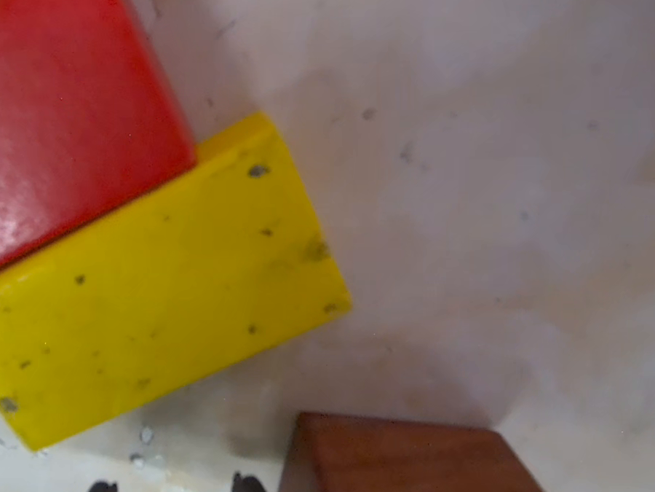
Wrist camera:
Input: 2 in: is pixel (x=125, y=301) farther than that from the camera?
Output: Yes
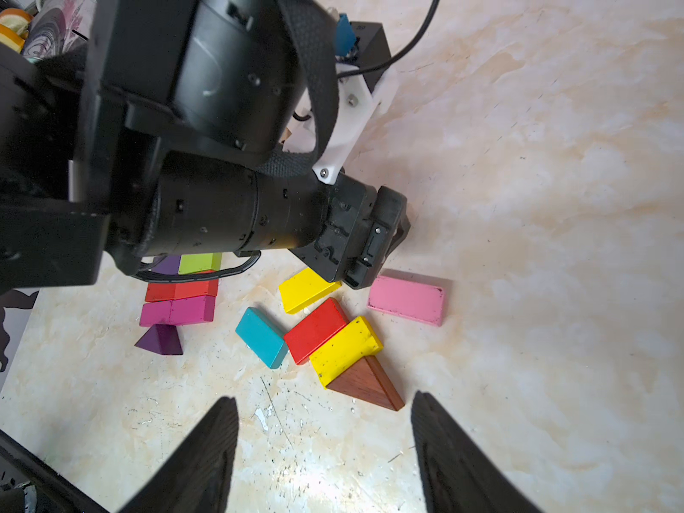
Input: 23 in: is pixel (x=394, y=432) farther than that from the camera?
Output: No
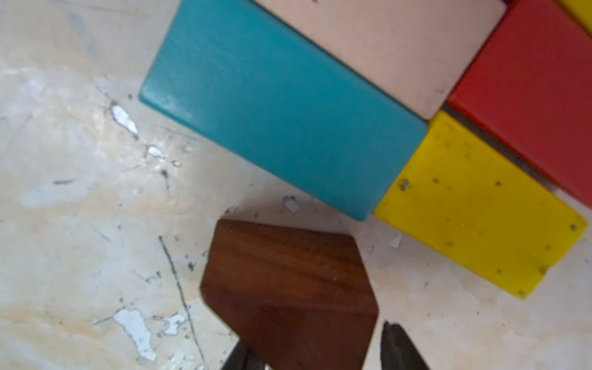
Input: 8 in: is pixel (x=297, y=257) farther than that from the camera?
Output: No
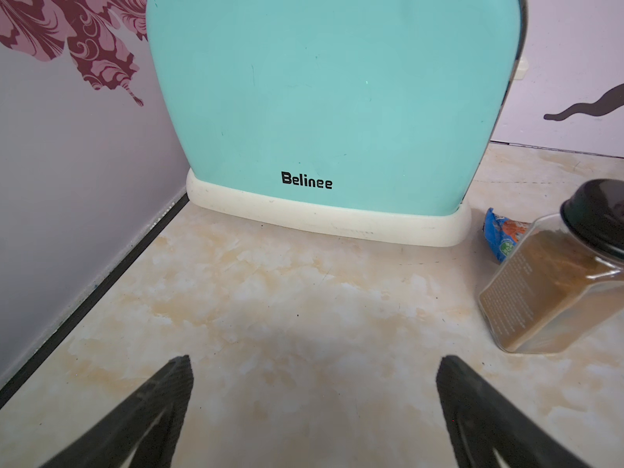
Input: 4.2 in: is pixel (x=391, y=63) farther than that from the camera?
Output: Yes
